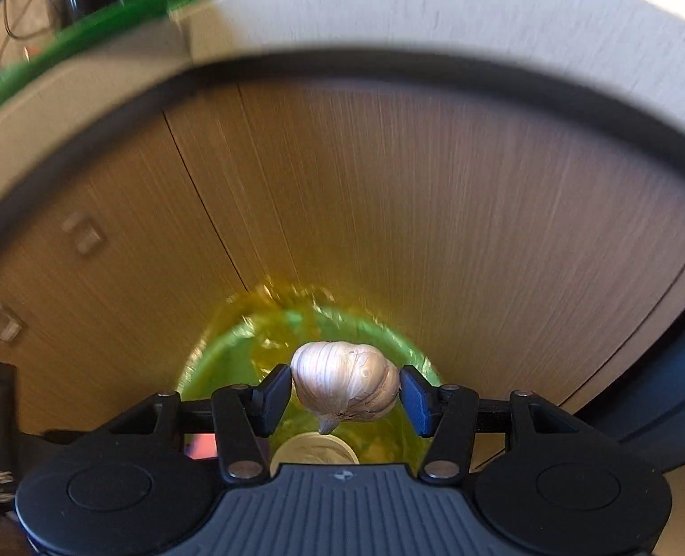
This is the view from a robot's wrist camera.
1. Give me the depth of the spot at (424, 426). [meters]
about 0.095 m
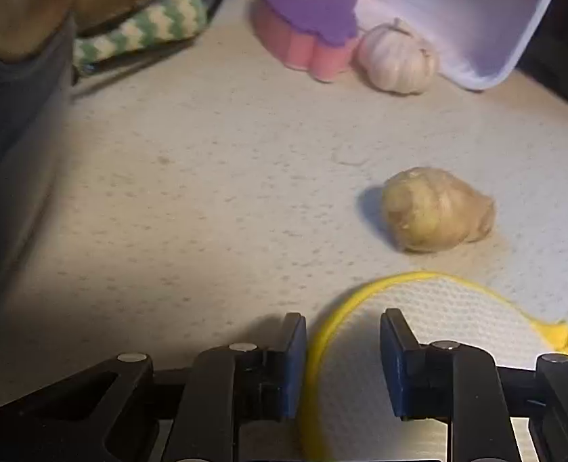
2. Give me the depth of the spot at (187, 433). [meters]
about 0.076 m
